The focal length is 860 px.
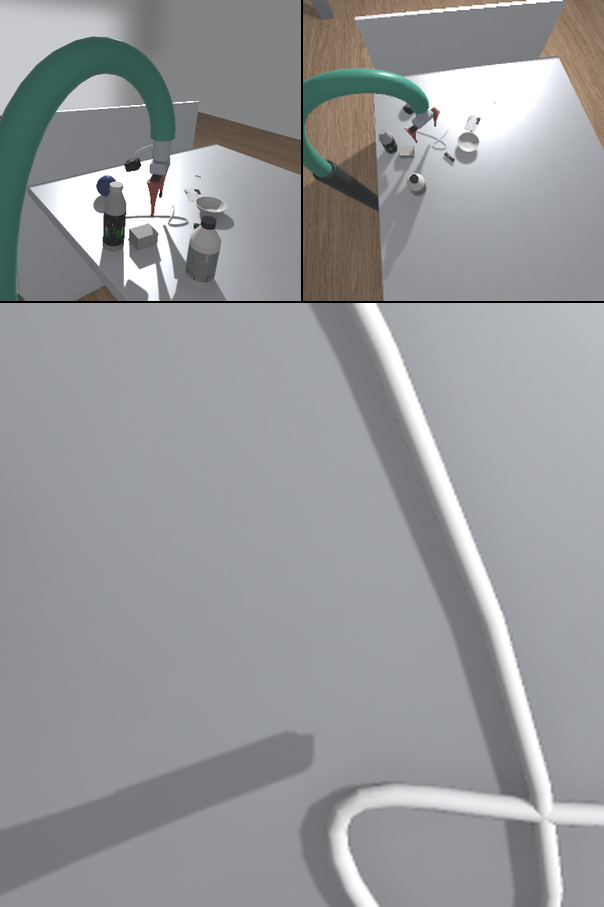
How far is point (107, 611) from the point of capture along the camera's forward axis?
0.537ft

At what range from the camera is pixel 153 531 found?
0.512 feet

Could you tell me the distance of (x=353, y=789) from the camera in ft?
0.574

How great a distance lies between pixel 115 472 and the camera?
0.499 ft

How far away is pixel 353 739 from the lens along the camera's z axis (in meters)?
0.172

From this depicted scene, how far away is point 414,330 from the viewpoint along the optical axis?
137 millimetres

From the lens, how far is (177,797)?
7.10 inches

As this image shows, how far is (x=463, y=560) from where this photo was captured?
0.490 feet
